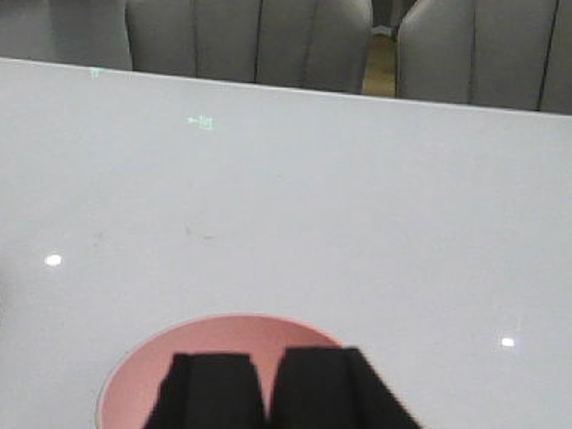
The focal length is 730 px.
Which has the larger depth value, the surface at (x=125, y=193) or the surface at (x=164, y=31)?
Answer: The surface at (x=164, y=31).
which one closer to camera, the surface at (x=250, y=250) or the surface at (x=409, y=395)?
Answer: The surface at (x=409, y=395).
Can you tell me whether the surface at (x=546, y=0) or the surface at (x=305, y=389) is closer to the camera?
Answer: The surface at (x=305, y=389).
how far apart the surface at (x=164, y=31) and the surface at (x=250, y=250)
Write numbers in words.
Answer: Thirty-five inches.
